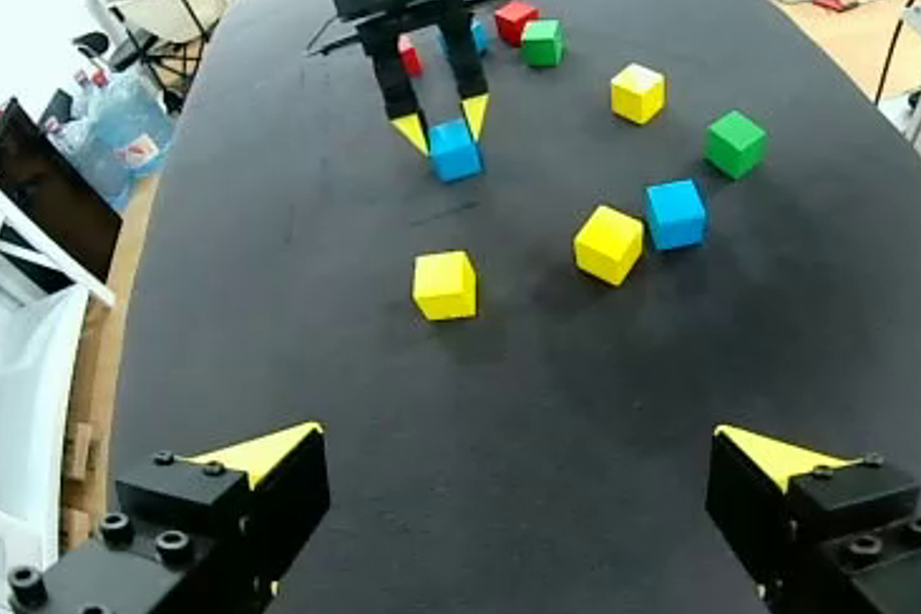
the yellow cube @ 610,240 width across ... 0.037 m
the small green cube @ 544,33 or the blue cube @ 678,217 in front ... the blue cube
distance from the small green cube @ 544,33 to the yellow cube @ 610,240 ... 0.227 m
